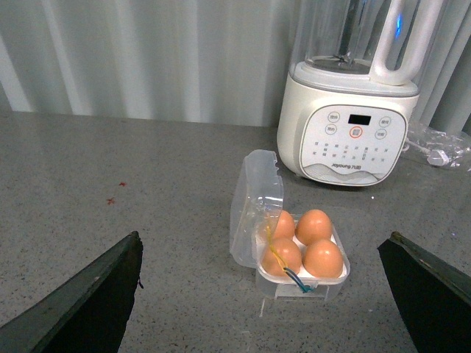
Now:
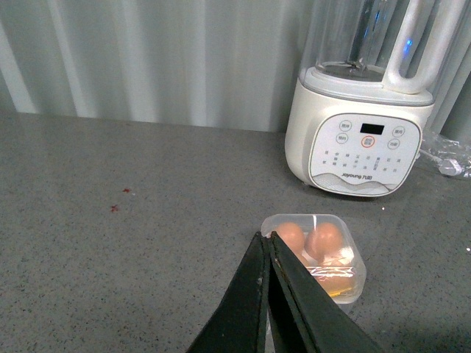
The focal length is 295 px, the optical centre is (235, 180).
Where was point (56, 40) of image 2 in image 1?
[50, 39]
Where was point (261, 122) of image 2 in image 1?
[254, 117]
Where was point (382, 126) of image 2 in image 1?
[369, 117]
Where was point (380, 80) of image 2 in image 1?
[367, 73]
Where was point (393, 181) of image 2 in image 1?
[381, 170]
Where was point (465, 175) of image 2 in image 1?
[452, 165]
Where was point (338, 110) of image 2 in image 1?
[327, 102]
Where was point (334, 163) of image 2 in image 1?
[324, 154]
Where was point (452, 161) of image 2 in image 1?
[439, 151]
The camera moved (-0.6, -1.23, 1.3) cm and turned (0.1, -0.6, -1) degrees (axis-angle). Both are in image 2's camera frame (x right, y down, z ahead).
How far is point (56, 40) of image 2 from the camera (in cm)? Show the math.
In image 1: (50, 39)
Lens distortion: small
With the camera's turn undone = (50, 39) rotated by (-0.1, 0.6, 1) degrees = (57, 37)
Disparity in y = 37 - 40 = -3 px, too small to triangulate
Depth by eye ≈ 64.4 cm
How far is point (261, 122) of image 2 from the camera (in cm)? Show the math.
In image 1: (254, 117)
Lens distortion: small
With the camera's turn undone = (254, 117) rotated by (-0.1, 0.6, 1) degrees = (258, 118)
Disparity in y = 118 - 122 = -4 px, too small to triangulate
Depth by eye ≈ 70.7 cm
